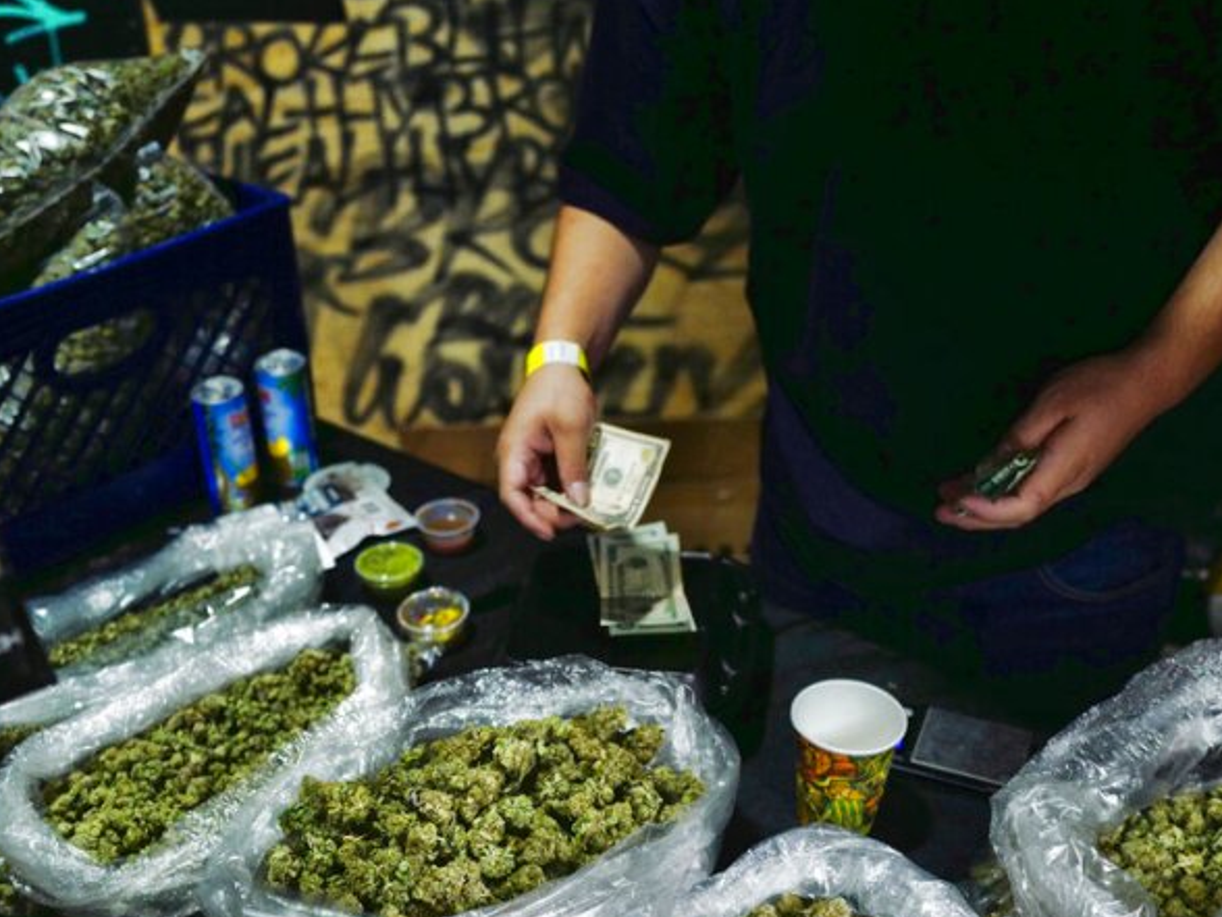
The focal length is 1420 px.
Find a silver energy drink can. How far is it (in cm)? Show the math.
Position in the image: (287, 416)
Edges: (281, 350), (294, 487)
Size in pixels = sqrt((294 - 281)^2 + (487 - 350)^2) = 138 px
Physical size ≈ 12.4 cm
Distance from the camera = focal length * physical size / size in pixels = 1420 * 12.4 / 138 = 127.6 cm
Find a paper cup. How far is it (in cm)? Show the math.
Position in the image: (844, 751)
Edges: (836, 824), (853, 680)
Size in pixels = sqrt((853 - 836)^2 + (824 - 680)^2) = 145 px
Physical size ≈ 9.0 cm
Distance from the camera = focal length * physical size / size in pixels = 1420 * 9.0 / 145 = 88.1 cm
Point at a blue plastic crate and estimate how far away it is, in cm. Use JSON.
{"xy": [50, 410], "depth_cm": 116.1}
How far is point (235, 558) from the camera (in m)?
1.198
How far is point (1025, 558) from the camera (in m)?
1.131
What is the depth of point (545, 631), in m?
1.113
